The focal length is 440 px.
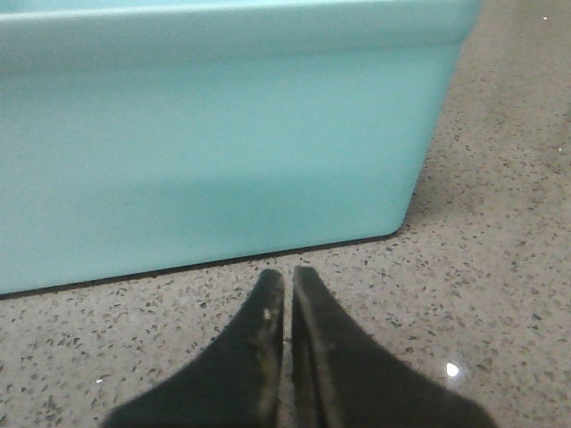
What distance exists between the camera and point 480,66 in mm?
378

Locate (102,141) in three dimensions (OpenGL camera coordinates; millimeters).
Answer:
(-56, 17, -135)

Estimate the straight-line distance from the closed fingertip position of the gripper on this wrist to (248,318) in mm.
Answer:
34

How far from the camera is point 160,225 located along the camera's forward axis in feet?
0.530

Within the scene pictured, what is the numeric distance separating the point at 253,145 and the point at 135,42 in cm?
4.8

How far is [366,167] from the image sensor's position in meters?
0.166

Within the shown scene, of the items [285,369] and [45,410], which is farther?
[45,410]

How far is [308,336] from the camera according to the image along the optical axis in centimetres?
7.9

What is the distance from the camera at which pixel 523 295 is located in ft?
0.566

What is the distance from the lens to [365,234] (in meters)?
0.192

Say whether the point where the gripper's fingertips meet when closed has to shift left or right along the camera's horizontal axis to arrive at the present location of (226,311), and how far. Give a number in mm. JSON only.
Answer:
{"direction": "left", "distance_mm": 22}

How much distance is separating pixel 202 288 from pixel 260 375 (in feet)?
0.381

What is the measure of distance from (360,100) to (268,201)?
1.99 inches

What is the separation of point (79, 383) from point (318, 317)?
10.1cm

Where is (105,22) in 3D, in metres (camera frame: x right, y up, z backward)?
(-0.046, 0.044, -0.114)

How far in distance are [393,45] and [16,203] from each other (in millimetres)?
129

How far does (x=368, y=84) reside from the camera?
143mm

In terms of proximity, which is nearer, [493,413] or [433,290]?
[493,413]

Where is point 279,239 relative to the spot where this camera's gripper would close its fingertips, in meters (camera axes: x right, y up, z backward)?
(-0.002, 0.015, -0.065)

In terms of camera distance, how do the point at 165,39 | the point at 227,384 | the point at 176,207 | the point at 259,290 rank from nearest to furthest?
the point at 227,384, the point at 259,290, the point at 165,39, the point at 176,207

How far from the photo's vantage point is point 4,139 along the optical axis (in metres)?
0.128

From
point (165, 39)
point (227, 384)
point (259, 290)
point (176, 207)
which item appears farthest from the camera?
point (176, 207)

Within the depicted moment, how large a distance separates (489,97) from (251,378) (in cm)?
31.7

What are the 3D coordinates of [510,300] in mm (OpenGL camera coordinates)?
(86, -40, -171)

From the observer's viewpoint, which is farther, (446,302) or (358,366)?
(446,302)

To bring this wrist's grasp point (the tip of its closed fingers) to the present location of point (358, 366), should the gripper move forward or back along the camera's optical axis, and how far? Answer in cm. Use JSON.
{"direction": "back", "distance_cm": 4.9}

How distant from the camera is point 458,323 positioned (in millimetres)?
162
